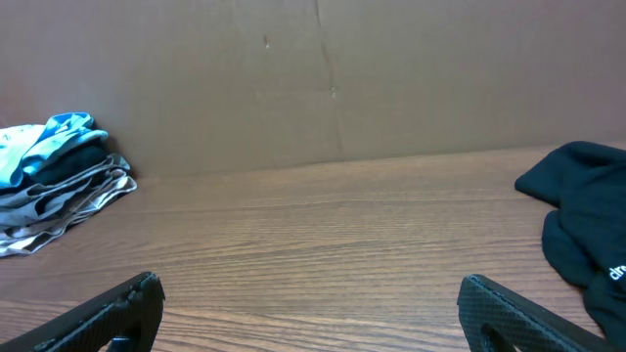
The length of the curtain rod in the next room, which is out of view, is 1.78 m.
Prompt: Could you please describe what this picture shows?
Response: Two dark gripper fingers reach over a wood-grain surface, with a pile of blue, black and grey fabric on the left, dark fabric on the right, and a plain grey-brown wall or panel behind.

Prompt: is the surface at column 292, row 259 nearer to camera compared to the brown cardboard wall at column 313, row 79
Response: yes

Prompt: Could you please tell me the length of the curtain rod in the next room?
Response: The curtain rod in the next room is 1.78 m long.

Prompt: The surface at column 26, row 32 or the surface at column 305, row 197: which one is nearer the camera?
Response: surface at column 305, row 197

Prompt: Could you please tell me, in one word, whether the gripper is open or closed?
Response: Open

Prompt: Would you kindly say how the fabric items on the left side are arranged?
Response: Loosely piled up

